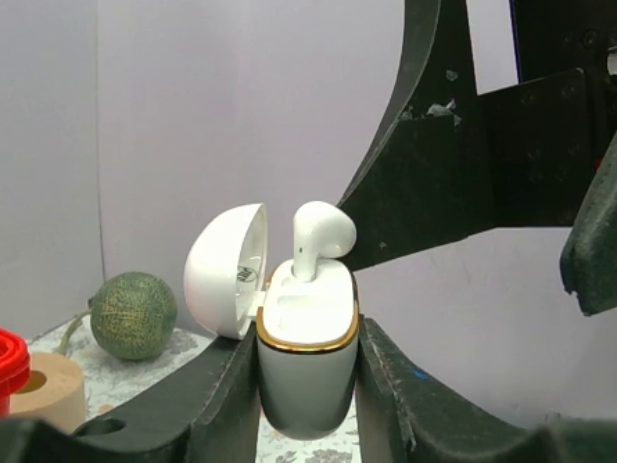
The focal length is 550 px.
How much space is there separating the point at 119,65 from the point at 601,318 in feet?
2.481

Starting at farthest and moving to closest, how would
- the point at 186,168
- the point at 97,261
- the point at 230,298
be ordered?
the point at 97,261, the point at 186,168, the point at 230,298

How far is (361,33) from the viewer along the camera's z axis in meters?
0.686

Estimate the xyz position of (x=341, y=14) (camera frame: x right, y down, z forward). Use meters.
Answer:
(0.042, -0.269, 0.688)

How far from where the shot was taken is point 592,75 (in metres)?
0.169

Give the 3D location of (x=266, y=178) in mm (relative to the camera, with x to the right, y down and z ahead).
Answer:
(-59, -75, 785)

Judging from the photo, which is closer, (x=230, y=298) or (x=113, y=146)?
(x=230, y=298)

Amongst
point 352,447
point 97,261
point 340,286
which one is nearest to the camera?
point 340,286

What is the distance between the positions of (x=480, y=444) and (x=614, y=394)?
76.4 centimetres

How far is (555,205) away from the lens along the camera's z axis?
0.183 m

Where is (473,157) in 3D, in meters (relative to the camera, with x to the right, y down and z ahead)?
(0.059, -0.026, 0.195)

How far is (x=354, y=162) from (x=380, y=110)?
0.077m

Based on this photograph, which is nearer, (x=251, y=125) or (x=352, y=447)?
(x=352, y=447)

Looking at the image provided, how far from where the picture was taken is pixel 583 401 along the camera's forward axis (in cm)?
71.6

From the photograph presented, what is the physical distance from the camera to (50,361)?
566mm

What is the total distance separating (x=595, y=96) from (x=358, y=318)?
0.353ft

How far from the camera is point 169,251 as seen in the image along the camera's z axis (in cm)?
88.3

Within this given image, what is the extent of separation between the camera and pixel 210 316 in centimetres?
11.2

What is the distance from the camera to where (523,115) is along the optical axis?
0.612 ft

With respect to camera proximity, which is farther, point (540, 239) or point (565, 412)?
point (565, 412)

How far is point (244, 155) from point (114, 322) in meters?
0.290

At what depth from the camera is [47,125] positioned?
777mm

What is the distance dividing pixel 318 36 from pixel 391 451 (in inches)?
27.30
